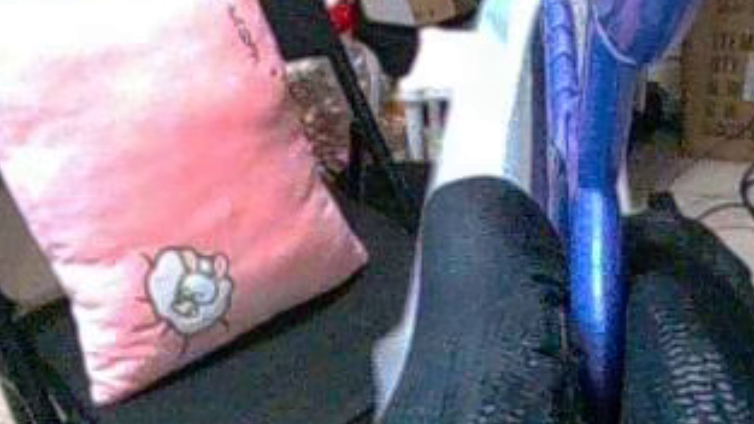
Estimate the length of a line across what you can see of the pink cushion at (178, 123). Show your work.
Actual size ≈ 25.1 cm
Opposite edges: (11, 197), (284, 77)
Apparent size = sqrt((284 - 11)^2 + (197 - 77)^2) = 298 px
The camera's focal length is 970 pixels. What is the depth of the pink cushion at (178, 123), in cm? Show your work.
Distance from the camera = focal length * actual size / apparent size = 970 * 25.1 / 298 = 81.7 cm
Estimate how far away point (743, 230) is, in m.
1.53
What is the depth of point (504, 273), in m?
0.08
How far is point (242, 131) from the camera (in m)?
0.88
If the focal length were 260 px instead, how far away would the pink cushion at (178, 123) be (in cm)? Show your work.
Distance from the camera = focal length * actual size / apparent size = 260 * 25.1 / 298 = 21.9 cm
